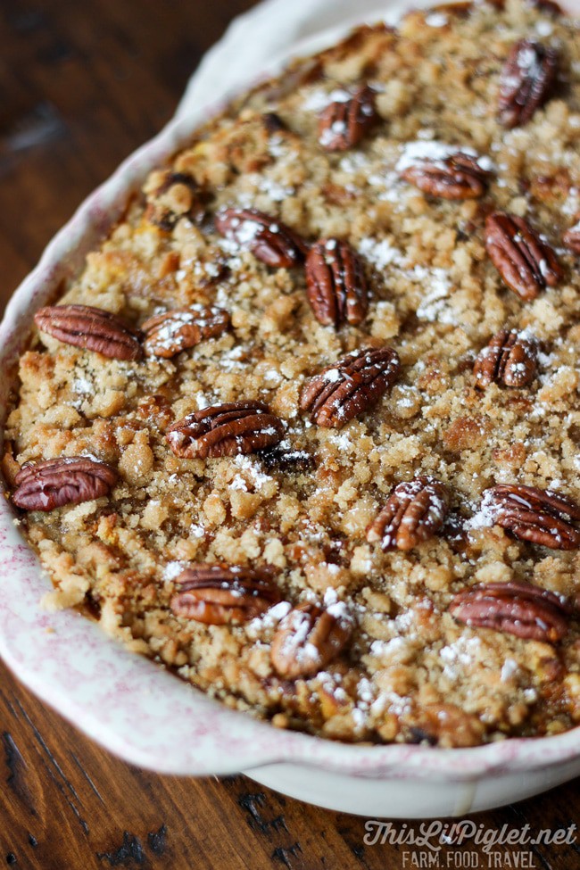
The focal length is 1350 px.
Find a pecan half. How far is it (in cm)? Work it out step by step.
Location: (514, 610)
Edges: (452, 600), (567, 618)
Size in pixels = √((567 − 452)² + (618 − 600)²) = 116 px
True size ≈ 3.1 cm
Depth = focal length × true size / size in pixels = 1350 × 3.1 / 116 = 36.1 cm
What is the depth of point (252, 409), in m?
0.39
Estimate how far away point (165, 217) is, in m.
0.43
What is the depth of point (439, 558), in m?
0.37
